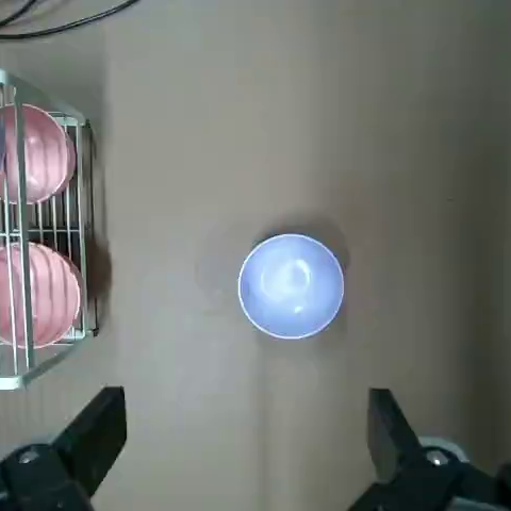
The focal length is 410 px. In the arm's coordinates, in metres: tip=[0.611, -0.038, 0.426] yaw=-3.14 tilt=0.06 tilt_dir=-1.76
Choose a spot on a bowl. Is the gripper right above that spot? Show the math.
Bowl: pixel (292, 281)
Going straight down, the gripper lands at: (266, 279)
Offset right in the picture ≈ 0.035 m
Offset up in the picture ≈ -0.003 m
Picture right, in the arm's axes = (cos(yaw), sin(yaw)) = (cos(-3.14), sin(-3.14)) = (-1.000, -0.002)
Picture up, in the arm's axes = (-sin(yaw), cos(yaw)) = (0.002, -1.000)
Move = offset right × picture right + offset up × picture up = 0.035 × (-1.000, -0.002) + (-0.003) × (0.002, -1.000) = (-0.035, 0.003) m
Goal = tip + move = (0.611, -0.038) + (-0.035, 0.003) = (0.576, -0.035) m
Distance to move = √((-0.035)² + 0.003²) = 0.035 m
Lined up (within 0.02 m)? 0.035 ≥ 0.02, so no
